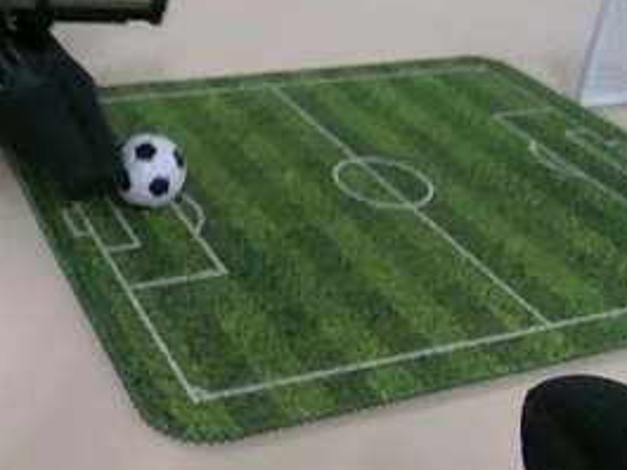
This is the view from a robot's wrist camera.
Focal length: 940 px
Input: Along the viewing direction, how far away is the surface at (261, 197)? Reply in plain English.
Output: The surface at (261, 197) sits 12.0 in from the camera.
Input: please estimate depth for the surface at (587, 100)
Reply in plain English.
Output: The z-distance from the camera to the surface at (587, 100) is 16.2 in.
Input: What's the distance to the surface at (136, 367) from the camera position? Reply in plain English.
Output: Relative to the camera, the surface at (136, 367) sits at a depth of 8.7 in.
Input: Which has more distance from the camera: the surface at (455, 331) or the surface at (225, 461)? Reply in plain English.
Output: Comparing how far the surface at (225, 461) and the surface at (455, 331) are from the camera, the farther is the surface at (455, 331).
Input: How far away does the surface at (83, 116) sit from the point where this was shot? Reply in plain English.
Output: From the lens, the surface at (83, 116) is about 10.8 in away.
Input: In the actual world, the surface at (83, 116) is how far from the surface at (136, 367)? Reply in plain English.
Output: distance from the surface at (83, 116) to the surface at (136, 367) is roughly 3.6 in
Input: Looking at this photo, what's the depth of the surface at (450, 268)? Reply in plain English.
Output: The surface at (450, 268) lies at roughly 11.1 in from the camera.
